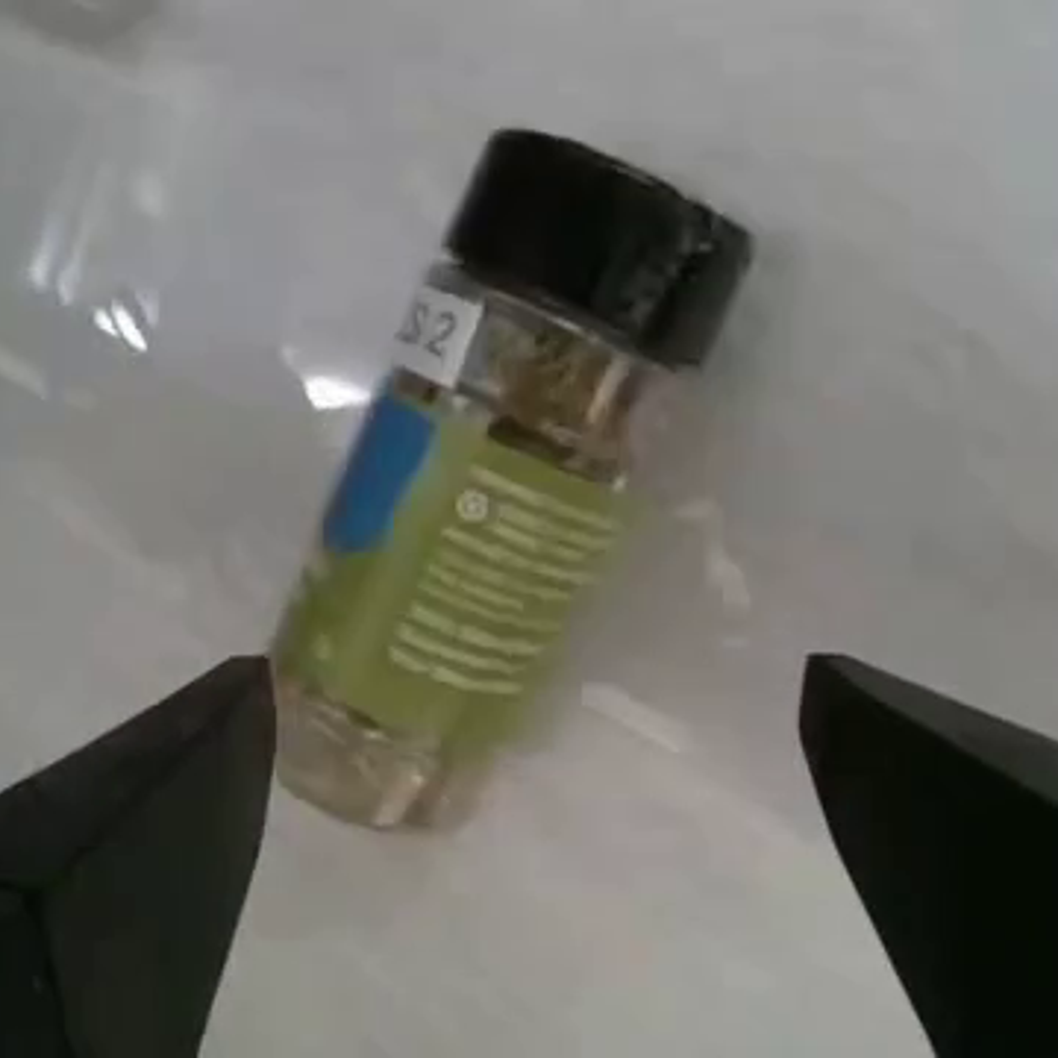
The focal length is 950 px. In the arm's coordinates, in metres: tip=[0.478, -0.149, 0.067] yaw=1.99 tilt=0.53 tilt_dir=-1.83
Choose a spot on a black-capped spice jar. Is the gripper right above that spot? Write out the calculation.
Black-capped spice jar: at (486, 504)
Where the gripper would land: (661, 623)
Error right in the image ≈ -0.017 m
Error up in the image ≈ 0.022 m
Image right, in the arm's axes = (cos(yaw), sin(yaw)) = (cos(1.99), sin(1.99)) = (-0.407, 0.913)
Image up, in the arm's axes = (-sin(yaw), cos(yaw)) = (-0.913, -0.407)
Move = error right · image right + error up · image up = -0.017 · (-0.407, 0.913) + 0.022 · (-0.913, -0.407) = (-0.013, -0.024) m
New position = tip + move = (0.478, -0.149) + (-0.013, -0.024) = (0.465, -0.173) m
Length of the move = √((-0.013)² + (-0.024)²) = 0.027 m
Lined up (within 0.02 m)? 0.027 ≥ 0.02, so no
